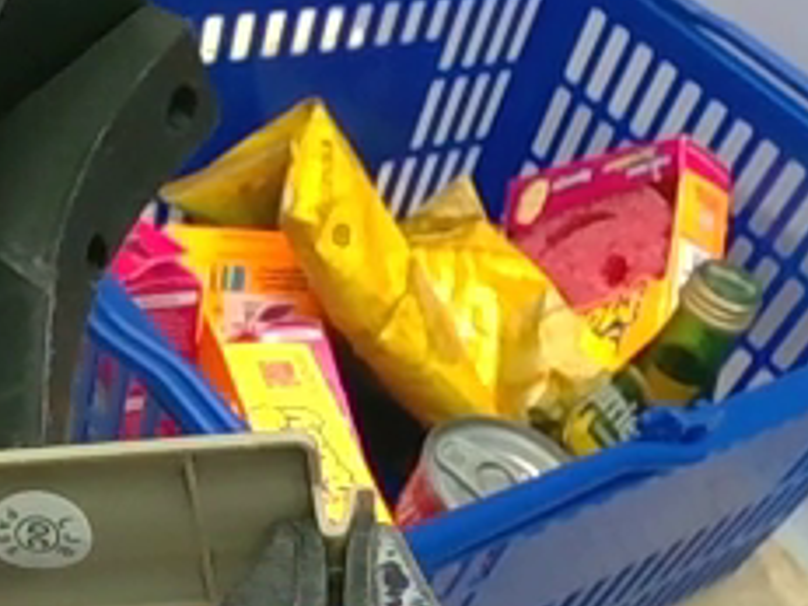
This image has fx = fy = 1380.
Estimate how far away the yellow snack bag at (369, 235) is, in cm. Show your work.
Physical span ≈ 16.7 cm
Edge pixels: (252, 134), (550, 393)
Span in pixels = √((550 - 252)² + (393 - 134)²) = 395 px
Depth = focal length · physical span / span in pixels = 1380 · 16.7 / 395 = 58.3 cm
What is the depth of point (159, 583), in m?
0.148
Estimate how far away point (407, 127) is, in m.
0.670
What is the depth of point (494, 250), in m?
0.623
